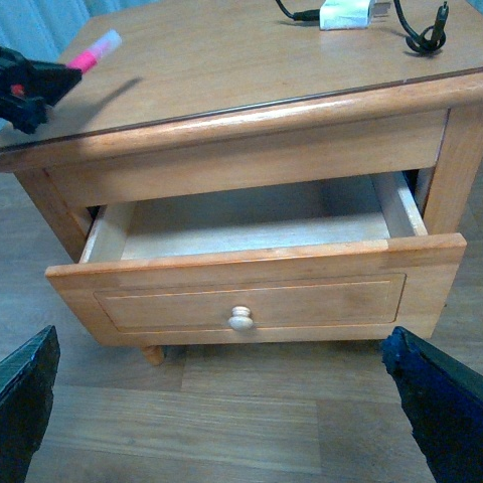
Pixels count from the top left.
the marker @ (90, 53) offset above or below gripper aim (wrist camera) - Up by 40mm
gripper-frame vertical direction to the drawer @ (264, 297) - Down
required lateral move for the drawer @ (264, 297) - Right
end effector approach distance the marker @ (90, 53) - 325mm
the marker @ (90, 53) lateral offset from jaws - Left by 93mm
